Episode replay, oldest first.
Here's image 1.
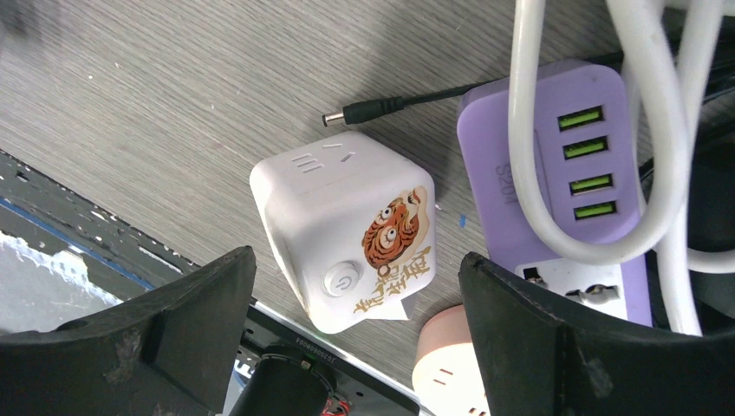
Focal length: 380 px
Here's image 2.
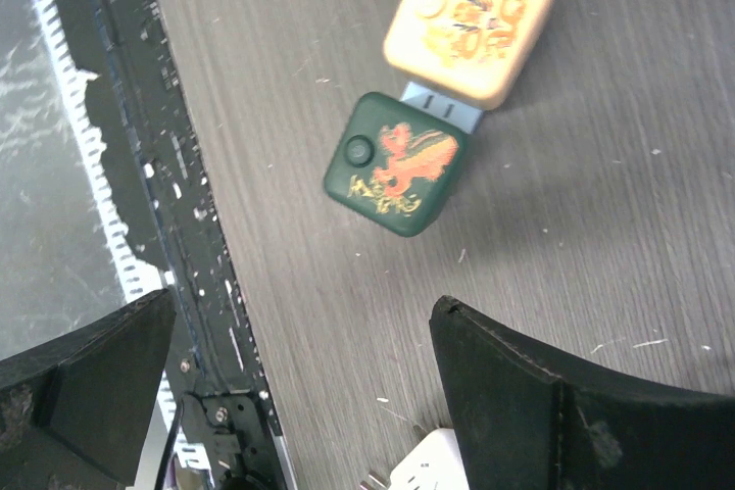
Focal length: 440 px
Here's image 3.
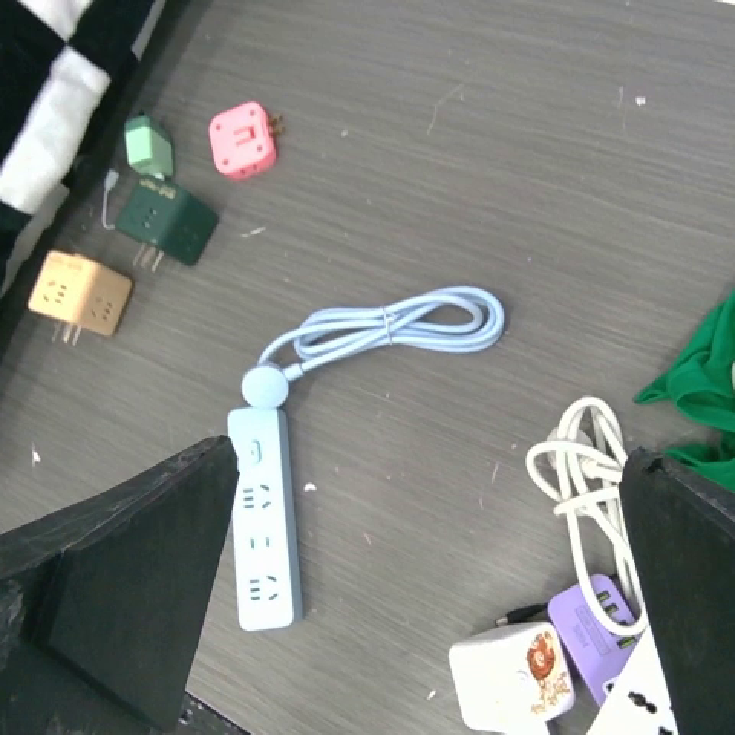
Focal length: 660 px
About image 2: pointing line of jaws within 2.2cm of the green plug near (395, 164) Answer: no
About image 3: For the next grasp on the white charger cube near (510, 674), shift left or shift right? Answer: right
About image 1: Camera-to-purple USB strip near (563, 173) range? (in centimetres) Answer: 11.5
